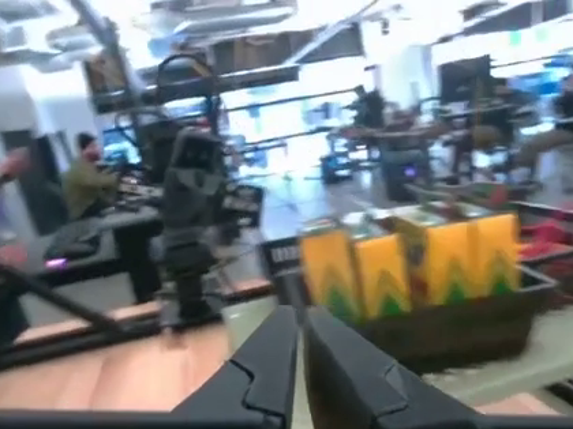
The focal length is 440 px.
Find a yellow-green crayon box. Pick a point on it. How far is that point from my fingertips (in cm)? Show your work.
Where the fingertips would meet: at (306, 323), depth ≈ 10.9 cm
Yellow-green crayon box: at (326, 244), depth ≈ 27.4 cm
Ahead = object depth - fingertip depth = 27.4 - 10.9 = 16.5 cm
Right of the fingertips ≈ 2.8 cm
Down from the fingertips ≈ -2.1 cm
Straight-line distance = sqrt(ahead^2 + right^2 + down^2) = sqrt(16.5^2 + 2.8^2 + (-2.1)^2) = 16.9 cm
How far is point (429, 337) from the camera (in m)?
0.27
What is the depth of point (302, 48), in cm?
478.5
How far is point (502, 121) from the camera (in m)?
4.56
